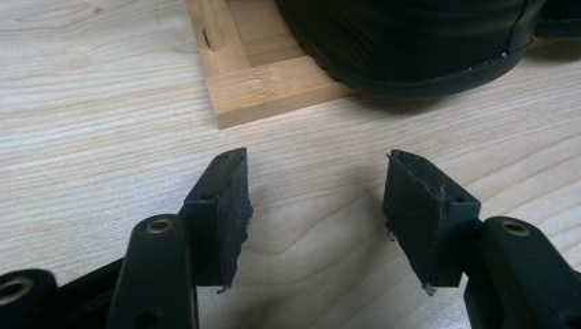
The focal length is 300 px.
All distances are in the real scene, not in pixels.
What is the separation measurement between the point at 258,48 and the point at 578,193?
143 mm

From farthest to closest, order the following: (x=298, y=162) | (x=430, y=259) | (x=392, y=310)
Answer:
(x=298, y=162) > (x=392, y=310) > (x=430, y=259)

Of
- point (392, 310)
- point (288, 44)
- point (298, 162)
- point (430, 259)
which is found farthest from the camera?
point (288, 44)

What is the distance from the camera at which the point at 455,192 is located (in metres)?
0.069

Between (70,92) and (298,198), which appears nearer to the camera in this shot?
(298,198)

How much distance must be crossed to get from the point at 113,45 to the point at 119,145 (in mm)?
63

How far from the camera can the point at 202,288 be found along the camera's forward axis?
92 mm

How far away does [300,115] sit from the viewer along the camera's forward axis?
128 mm

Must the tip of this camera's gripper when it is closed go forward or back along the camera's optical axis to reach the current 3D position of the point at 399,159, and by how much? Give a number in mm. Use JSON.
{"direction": "back", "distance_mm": 28}

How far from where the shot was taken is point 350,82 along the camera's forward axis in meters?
0.113

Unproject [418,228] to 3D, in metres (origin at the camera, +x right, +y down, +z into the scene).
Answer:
(0.033, 0.016, 0.074)

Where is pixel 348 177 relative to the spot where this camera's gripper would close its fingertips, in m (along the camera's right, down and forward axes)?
(0.012, -0.002, 0.001)

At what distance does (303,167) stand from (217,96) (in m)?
0.045

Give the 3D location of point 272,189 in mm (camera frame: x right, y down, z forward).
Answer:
(-6, 10, 111)

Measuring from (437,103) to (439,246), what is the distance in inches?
3.35

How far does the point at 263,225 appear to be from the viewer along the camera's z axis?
0.104 metres

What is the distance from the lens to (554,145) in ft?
0.400

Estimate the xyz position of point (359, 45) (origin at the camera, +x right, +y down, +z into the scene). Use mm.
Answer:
(24, -41, 102)

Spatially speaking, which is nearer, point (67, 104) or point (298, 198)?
point (298, 198)

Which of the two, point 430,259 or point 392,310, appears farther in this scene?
point 392,310

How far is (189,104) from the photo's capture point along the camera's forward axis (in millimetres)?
130

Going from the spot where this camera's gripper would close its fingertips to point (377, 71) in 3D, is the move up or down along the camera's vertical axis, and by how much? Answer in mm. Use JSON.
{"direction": "up", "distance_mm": 39}

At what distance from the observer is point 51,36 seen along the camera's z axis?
5.99 inches

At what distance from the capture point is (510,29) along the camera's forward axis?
0.090 m

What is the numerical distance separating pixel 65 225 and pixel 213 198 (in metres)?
0.072

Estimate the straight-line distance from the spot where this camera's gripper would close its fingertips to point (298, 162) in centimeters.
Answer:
1.1
